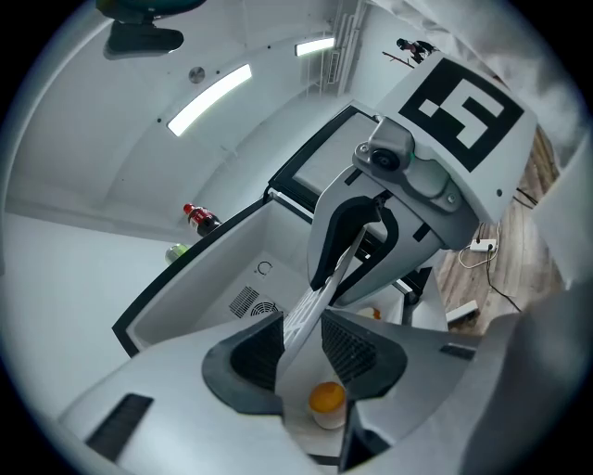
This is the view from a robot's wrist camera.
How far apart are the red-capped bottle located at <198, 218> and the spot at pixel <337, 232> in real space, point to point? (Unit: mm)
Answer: 318mm
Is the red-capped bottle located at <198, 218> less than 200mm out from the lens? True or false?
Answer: false
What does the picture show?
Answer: A fisheye view of robot grippers at an open white container with black edges, with a thin white piece between the jaws and a red-capped bottle nearby.
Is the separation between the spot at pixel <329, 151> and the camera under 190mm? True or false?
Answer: false
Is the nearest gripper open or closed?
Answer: Partly open
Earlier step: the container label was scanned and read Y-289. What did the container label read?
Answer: Y-289
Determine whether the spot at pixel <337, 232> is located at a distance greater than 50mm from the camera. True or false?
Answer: true
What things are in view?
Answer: Robot grippers, open white container, thin white piece, red-capped bottle, orange-and-white item, black-and-white marker, ceiling lights, power strip, cables
